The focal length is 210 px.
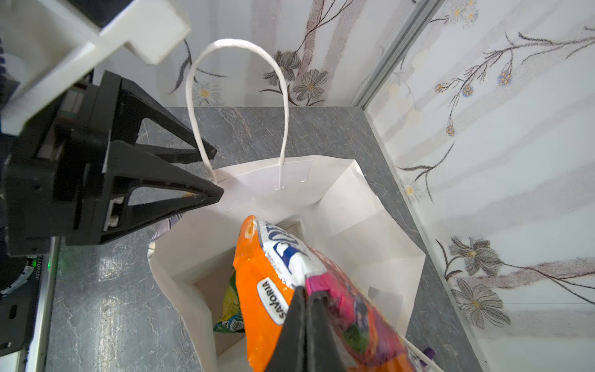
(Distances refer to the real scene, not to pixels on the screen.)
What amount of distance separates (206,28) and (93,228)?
0.420 meters

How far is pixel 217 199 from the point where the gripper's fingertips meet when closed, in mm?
113

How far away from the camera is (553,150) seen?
14.08 inches

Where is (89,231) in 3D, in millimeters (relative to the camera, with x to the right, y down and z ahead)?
(-124, 28, 121)

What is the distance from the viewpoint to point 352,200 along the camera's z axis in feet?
0.798

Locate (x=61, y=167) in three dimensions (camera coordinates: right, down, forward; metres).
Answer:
(-0.119, -0.005, 0.102)

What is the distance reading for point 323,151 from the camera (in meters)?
0.566

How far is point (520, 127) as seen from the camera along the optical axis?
390mm

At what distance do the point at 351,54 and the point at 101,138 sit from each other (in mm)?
582

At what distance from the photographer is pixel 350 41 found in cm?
52.5

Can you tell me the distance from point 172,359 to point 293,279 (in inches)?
14.19

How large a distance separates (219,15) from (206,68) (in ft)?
0.377

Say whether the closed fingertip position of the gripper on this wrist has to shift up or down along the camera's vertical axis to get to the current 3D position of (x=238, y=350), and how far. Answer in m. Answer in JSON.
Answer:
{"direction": "down", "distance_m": 0.167}

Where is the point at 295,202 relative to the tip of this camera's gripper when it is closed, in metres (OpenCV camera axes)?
(-0.013, -0.020, 0.191)

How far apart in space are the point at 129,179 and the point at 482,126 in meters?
0.581

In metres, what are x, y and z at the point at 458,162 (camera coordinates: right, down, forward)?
(0.358, -0.036, 0.492)

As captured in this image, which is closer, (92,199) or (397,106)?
(92,199)

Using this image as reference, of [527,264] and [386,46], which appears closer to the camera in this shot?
[527,264]

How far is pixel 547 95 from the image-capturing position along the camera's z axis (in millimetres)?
355

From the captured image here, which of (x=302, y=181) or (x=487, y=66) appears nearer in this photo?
(x=302, y=181)

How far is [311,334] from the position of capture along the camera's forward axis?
0.063m

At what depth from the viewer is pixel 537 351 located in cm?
40.5

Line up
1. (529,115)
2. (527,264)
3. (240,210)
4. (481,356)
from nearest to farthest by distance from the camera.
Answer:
1. (240,210)
2. (529,115)
3. (527,264)
4. (481,356)

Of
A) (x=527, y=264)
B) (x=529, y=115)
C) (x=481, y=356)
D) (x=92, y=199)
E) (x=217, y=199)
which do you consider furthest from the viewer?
(x=481, y=356)

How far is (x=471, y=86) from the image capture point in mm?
449

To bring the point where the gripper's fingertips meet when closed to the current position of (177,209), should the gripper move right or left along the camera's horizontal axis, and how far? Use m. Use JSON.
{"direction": "left", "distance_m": 0.094}

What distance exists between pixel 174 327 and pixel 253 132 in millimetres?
384
